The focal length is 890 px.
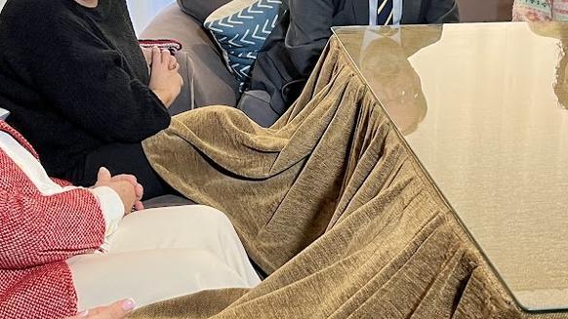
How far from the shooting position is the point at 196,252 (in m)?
1.52

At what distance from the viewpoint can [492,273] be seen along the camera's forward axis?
0.92 meters

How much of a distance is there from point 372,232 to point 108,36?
1104 millimetres

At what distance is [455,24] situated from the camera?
7.92 feet

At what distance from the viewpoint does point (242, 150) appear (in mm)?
2042

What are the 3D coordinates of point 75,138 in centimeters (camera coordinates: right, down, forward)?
(-47, -5, 203)

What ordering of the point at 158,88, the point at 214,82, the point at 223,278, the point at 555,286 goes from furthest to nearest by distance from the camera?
the point at 214,82 > the point at 158,88 > the point at 223,278 > the point at 555,286

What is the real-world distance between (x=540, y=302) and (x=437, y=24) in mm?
1713

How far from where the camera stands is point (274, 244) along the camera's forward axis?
73.6 inches

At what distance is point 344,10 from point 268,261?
1076mm

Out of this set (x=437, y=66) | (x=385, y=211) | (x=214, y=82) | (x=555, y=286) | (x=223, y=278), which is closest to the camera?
(x=555, y=286)

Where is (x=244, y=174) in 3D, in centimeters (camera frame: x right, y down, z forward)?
(-9, 3, 199)

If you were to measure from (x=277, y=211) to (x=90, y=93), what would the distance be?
0.48 m

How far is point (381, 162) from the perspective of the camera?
1424mm

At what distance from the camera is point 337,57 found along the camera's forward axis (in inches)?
84.5

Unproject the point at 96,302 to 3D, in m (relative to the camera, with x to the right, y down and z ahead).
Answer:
(-0.29, 0.22, 1.40)

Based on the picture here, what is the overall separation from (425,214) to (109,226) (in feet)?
2.27

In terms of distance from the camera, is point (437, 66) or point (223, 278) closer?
point (223, 278)

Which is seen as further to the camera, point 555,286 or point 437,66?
point 437,66

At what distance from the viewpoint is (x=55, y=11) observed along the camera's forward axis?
6.28 ft

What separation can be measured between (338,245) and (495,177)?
0.24 metres

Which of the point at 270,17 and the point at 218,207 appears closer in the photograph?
the point at 218,207

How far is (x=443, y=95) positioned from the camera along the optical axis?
1636mm
